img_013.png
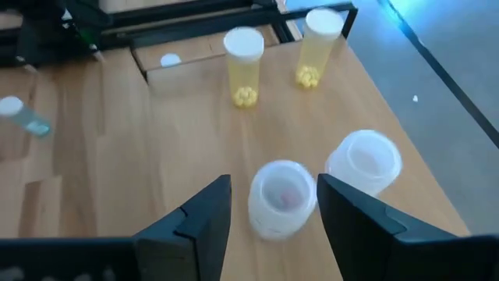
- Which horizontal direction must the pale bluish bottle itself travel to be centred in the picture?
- Right.
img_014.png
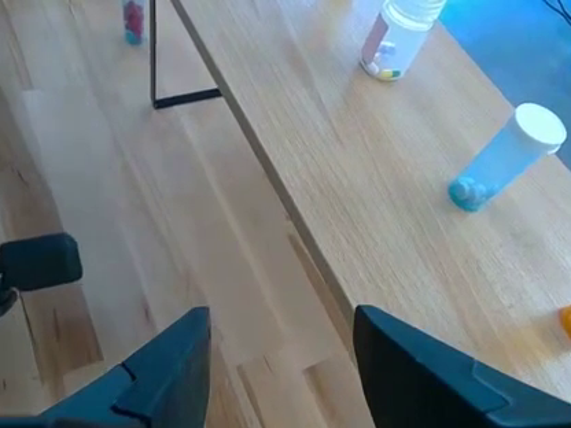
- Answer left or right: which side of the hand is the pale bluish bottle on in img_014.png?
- Right.
